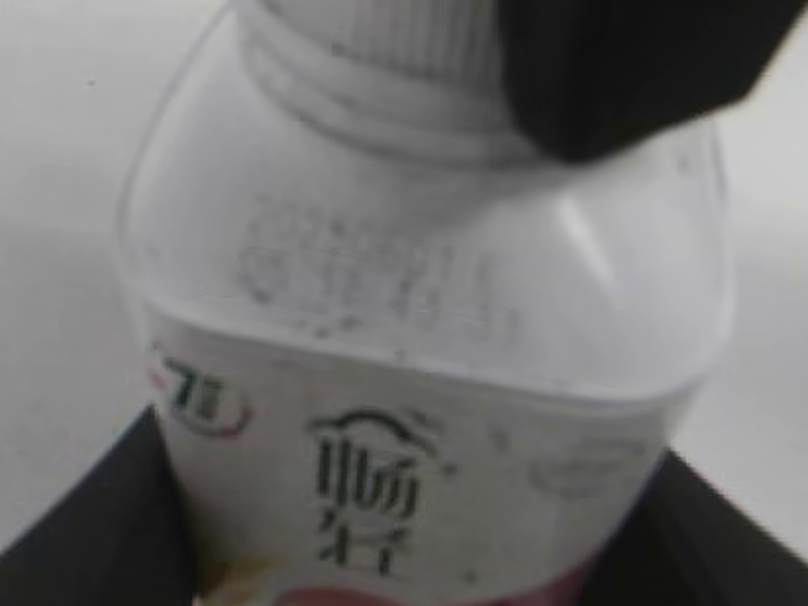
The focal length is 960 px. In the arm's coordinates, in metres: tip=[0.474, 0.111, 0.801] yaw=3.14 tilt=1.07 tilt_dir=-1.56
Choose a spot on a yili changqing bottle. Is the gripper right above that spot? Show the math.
Yili changqing bottle: pixel (424, 395)
Where the gripper would land: (381, 437)
Gap right in the picture ≈ 0.003 m
Gap up in the picture ≈ -0.017 m, ignoring height (the point only appears above the landing spot because of the viewpoint)
Picture right, in the arm's axes = (cos(yaw), sin(yaw)) = (cos(3.14), sin(3.14)) = (-1.000, 0.002)
Picture up, in the arm's axes = (-sin(yaw), cos(yaw)) = (-0.002, -1.000)
Move = gap right * picture right + gap up * picture up = 0.003 * (-1.000, 0.002) + (-0.017) * (-0.002, -1.000) = (-0.003, 0.017) m
Target = tip + move = (0.474, 0.111) + (-0.003, 0.017) = (0.471, 0.128) m
Distance to move = sqrt((-0.003)^2 + 0.017^2) = 0.017 m
Lined up (within 0.02 m)? 0.017 < 0.02, so yes
